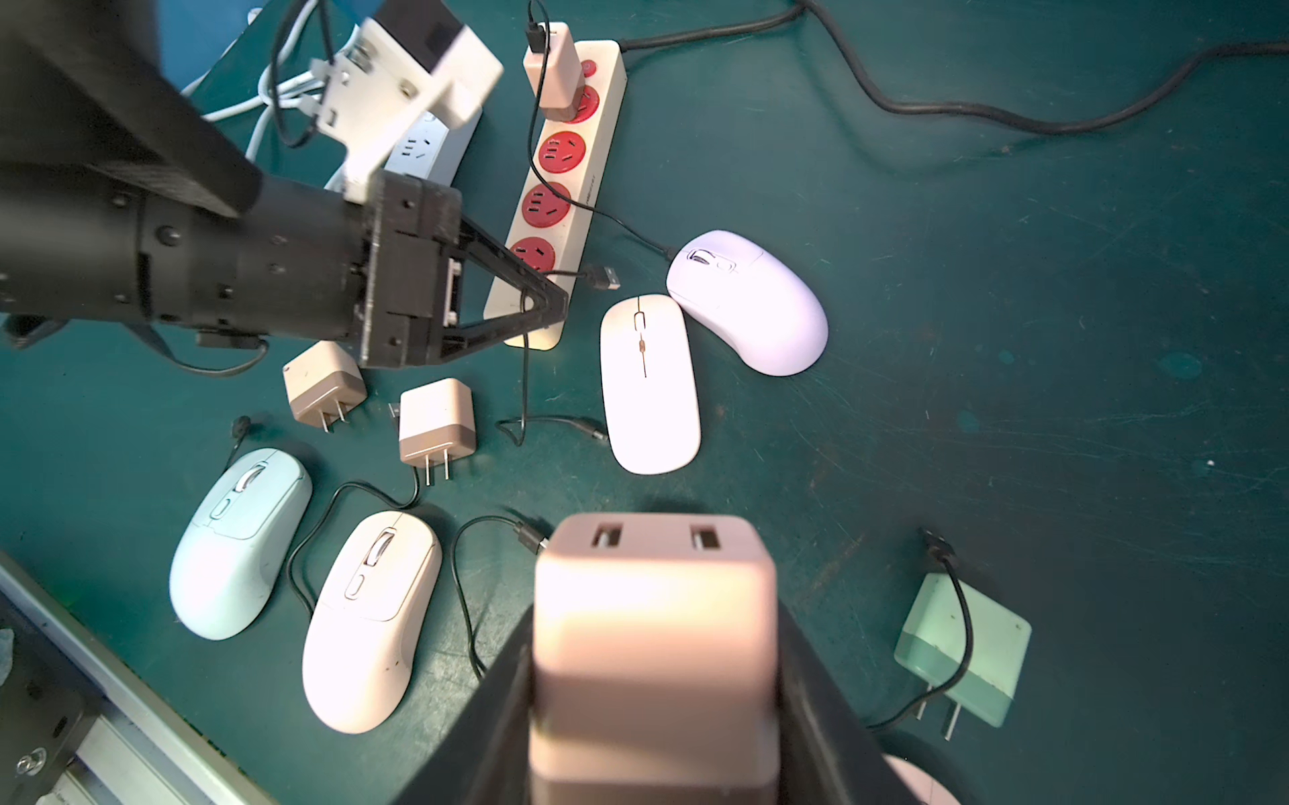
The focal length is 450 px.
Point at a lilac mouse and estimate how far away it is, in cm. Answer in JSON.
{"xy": [754, 307], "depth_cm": 28.0}
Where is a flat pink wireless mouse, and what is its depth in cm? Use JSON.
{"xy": [648, 391], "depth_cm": 28.0}
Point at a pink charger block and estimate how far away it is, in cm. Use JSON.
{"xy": [656, 600], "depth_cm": 7.1}
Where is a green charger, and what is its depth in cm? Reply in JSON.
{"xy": [954, 647], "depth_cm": 21.1}
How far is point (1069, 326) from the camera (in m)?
0.278
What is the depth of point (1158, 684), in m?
0.216
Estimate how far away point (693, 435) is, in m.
0.276
